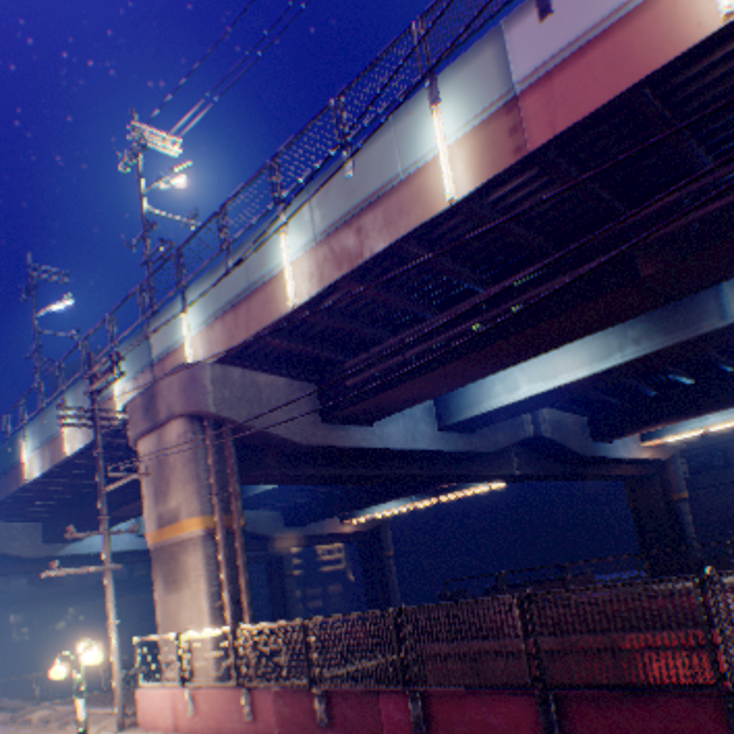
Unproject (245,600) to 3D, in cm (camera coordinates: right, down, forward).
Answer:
(-321, 628, 1715)

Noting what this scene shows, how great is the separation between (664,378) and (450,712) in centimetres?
2360

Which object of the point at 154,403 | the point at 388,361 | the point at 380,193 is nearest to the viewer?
the point at 380,193

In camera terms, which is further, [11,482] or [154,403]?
[11,482]

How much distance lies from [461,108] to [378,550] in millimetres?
47673

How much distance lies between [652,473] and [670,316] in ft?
75.9

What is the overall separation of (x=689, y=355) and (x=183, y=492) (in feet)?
49.6

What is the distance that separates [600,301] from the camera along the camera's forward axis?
14382 mm

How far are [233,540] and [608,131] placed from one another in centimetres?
1320

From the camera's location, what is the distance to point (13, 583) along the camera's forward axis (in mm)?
75404

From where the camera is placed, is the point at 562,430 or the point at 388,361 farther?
the point at 562,430

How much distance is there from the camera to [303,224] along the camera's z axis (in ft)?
53.5

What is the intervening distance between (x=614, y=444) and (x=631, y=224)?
871 inches

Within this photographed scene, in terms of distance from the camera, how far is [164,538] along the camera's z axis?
1858 cm

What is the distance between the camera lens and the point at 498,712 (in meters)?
8.13

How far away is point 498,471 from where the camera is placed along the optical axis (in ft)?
92.7

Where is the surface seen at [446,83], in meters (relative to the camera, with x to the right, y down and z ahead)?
(1.55, -5.16, 13.33)

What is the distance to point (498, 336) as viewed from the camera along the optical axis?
16.0m

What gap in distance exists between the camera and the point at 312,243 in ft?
52.6

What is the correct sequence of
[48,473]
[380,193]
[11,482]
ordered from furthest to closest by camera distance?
[11,482]
[48,473]
[380,193]

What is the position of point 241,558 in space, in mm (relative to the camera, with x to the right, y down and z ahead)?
(-3354, 5239, 17520)

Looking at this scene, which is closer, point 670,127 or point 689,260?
point 670,127

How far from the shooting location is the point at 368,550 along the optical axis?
5637 centimetres
